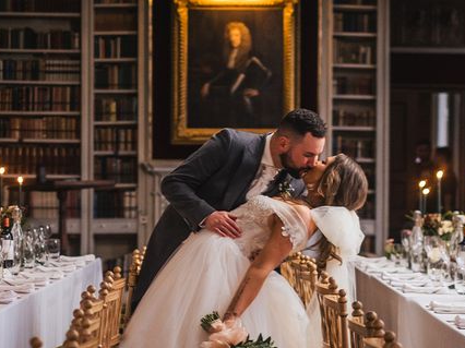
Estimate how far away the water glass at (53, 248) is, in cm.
653.9
